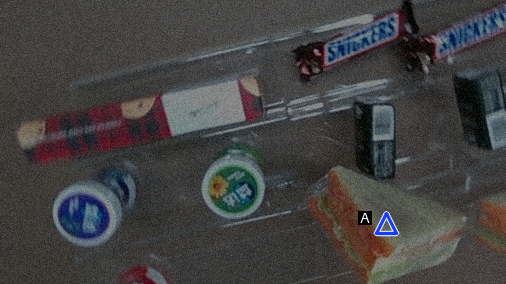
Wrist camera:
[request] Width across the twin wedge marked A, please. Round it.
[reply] I'd put it at 14 centimeters.
